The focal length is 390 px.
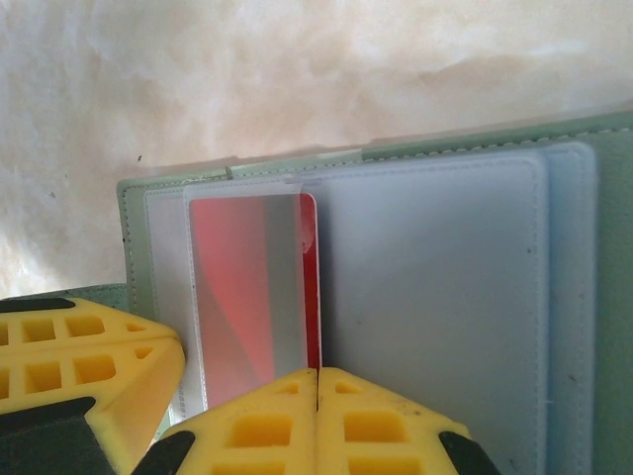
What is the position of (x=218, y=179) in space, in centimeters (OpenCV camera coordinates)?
(-3.1, -2.0, 12.3)

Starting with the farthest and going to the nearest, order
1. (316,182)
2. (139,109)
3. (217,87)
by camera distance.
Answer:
(139,109)
(217,87)
(316,182)

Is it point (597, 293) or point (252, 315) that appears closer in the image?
point (597, 293)

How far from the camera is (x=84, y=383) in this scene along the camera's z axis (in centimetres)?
11.1

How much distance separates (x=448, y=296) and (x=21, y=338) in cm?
11.7

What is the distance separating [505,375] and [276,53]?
9.7cm

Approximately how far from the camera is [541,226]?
0.238 ft

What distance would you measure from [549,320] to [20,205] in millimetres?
256

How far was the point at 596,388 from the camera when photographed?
7.3cm

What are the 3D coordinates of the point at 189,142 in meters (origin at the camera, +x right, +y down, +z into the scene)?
(-0.043, -0.033, 0.130)

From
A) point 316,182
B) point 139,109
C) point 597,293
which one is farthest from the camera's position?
point 139,109

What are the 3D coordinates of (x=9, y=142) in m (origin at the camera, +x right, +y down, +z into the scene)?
(-0.171, -0.055, 0.214)

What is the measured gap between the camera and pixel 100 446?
0.099 m

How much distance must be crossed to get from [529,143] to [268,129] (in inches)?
2.65

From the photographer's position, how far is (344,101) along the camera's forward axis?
97 millimetres

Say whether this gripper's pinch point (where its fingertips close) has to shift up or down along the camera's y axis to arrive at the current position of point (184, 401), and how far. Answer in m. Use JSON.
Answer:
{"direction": "down", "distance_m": 0.022}

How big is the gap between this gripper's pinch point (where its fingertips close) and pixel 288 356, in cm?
1.6

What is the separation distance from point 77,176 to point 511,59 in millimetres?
178

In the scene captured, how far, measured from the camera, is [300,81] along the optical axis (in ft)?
0.338

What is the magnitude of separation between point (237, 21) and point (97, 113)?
0.084 m

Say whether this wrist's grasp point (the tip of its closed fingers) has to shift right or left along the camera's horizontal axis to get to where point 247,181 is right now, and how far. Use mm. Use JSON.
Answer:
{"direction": "left", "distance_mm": 20}

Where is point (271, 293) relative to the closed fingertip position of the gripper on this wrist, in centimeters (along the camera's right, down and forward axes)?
(-1.3, -2.1, 1.5)

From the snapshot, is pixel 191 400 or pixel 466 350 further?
pixel 191 400

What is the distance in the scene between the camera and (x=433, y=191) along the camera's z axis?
8.2 centimetres

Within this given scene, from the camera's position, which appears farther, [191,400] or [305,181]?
[191,400]

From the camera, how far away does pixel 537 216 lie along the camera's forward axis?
0.239 feet

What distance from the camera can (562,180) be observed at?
0.235ft
